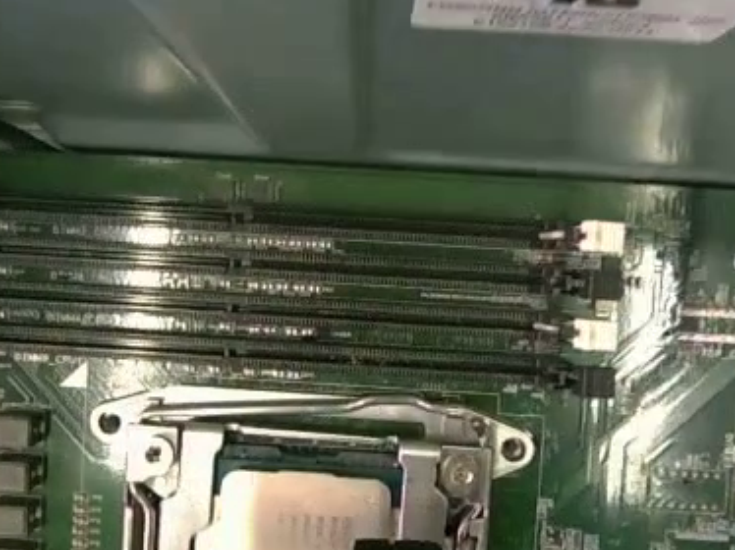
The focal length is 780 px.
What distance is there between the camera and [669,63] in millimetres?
89

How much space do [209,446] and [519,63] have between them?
0.119m

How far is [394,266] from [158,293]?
5.5cm

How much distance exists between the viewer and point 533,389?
0.183 metres

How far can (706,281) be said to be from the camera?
0.183 metres

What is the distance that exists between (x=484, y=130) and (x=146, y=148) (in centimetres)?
8.5

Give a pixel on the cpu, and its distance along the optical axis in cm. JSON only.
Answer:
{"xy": [291, 541], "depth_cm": 17.6}

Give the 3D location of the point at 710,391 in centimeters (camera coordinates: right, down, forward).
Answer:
(8.0, 2.7, 18.4)

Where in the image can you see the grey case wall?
[311, 30]

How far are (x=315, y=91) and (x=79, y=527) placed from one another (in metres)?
0.127

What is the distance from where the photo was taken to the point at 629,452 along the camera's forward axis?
0.184 metres

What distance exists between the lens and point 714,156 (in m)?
0.143

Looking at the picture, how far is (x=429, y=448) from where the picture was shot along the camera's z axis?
177 mm

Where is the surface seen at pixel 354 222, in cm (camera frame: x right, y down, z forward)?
(-0.3, -1.2, 18.0)

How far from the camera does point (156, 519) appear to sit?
179 millimetres

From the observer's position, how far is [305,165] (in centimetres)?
18.1
